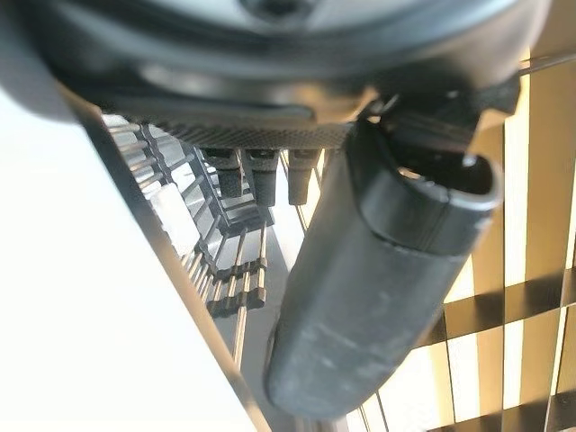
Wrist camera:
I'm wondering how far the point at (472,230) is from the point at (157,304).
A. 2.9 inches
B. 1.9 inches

A

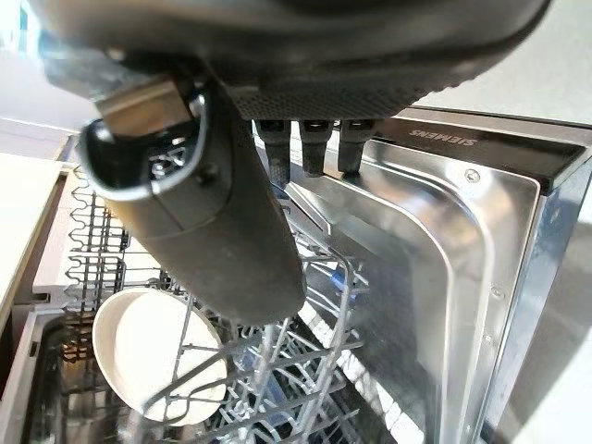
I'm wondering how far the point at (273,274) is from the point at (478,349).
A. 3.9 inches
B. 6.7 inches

B

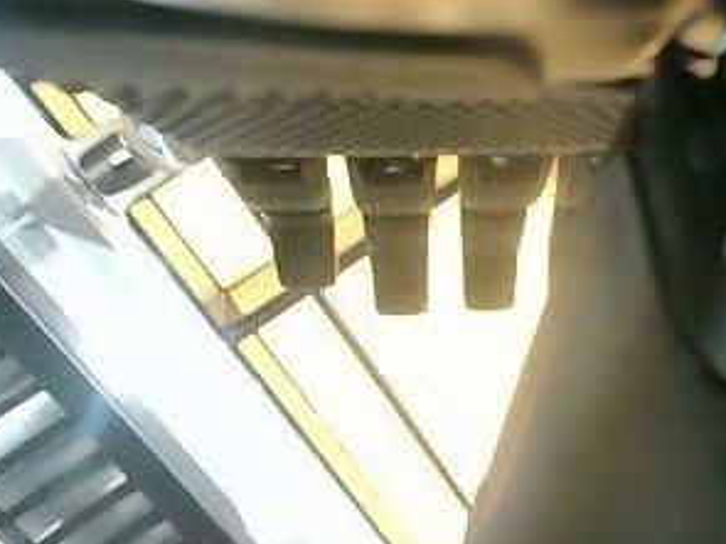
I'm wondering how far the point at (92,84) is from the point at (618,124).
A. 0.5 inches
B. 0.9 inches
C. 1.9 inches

C

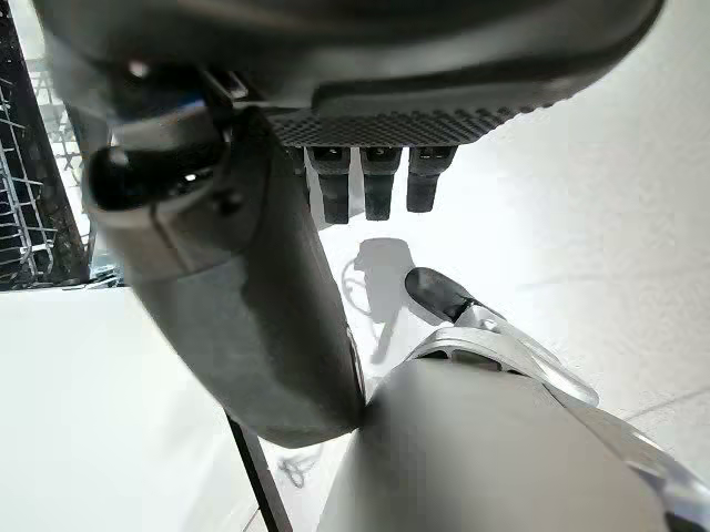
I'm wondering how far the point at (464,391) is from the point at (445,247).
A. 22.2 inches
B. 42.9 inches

A

